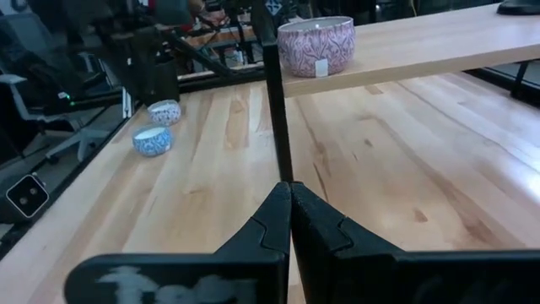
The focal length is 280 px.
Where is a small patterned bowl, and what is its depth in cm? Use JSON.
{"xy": [153, 136], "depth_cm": 44.1}
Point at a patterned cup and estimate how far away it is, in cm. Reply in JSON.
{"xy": [315, 40], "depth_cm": 19.5}
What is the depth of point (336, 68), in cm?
21.0
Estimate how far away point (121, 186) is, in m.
0.39
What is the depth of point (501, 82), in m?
0.47
